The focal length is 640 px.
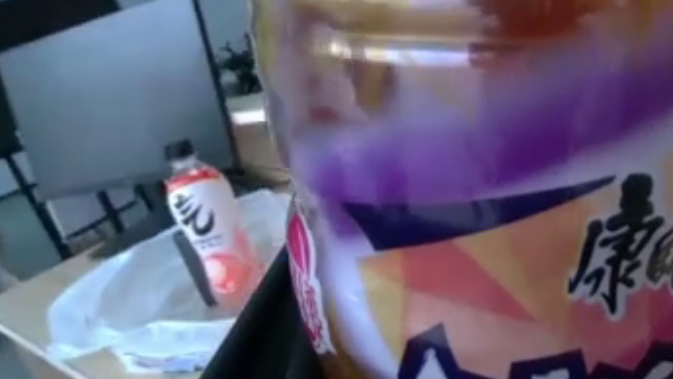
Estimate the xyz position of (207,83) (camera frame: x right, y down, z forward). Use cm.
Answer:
(-19.6, -16.7, 108.5)

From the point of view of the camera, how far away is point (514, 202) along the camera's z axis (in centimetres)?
5.9

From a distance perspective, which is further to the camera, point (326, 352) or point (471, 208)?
point (326, 352)

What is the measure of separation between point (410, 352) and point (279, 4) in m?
0.038

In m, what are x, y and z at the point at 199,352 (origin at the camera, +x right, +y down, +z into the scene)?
(-0.133, 0.164, 0.664)

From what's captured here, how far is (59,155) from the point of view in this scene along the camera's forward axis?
4.477 feet

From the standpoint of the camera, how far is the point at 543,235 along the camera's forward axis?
0.060m

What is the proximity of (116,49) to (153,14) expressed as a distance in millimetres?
121

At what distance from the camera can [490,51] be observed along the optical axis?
0.054 m

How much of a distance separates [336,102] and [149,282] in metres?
0.840

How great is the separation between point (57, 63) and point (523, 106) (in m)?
1.355

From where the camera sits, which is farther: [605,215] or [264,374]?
[264,374]

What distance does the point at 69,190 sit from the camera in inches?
54.08

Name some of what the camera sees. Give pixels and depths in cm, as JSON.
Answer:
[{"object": "bottle", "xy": [543, 180], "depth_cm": 5.8}]

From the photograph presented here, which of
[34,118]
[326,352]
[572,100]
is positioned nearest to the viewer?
[572,100]

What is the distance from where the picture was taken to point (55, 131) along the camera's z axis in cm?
135.2

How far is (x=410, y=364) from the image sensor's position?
7.0cm

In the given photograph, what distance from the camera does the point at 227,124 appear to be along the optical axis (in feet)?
3.560
